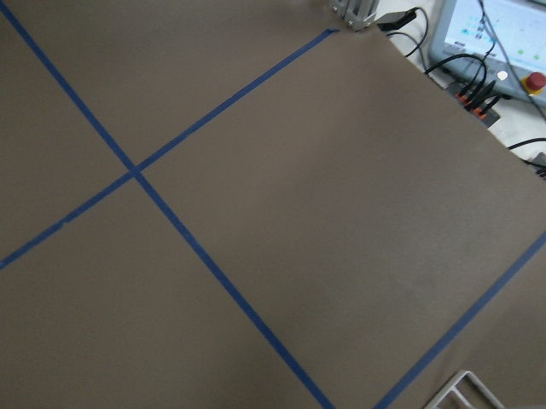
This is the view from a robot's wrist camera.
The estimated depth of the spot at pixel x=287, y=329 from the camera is 45 cm.
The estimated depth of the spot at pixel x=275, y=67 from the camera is 55 cm.
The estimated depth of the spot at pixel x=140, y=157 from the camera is 50 cm.
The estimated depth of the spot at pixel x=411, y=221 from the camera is 49 cm.
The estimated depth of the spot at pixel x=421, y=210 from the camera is 50 cm.
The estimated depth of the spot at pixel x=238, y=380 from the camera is 43 cm.
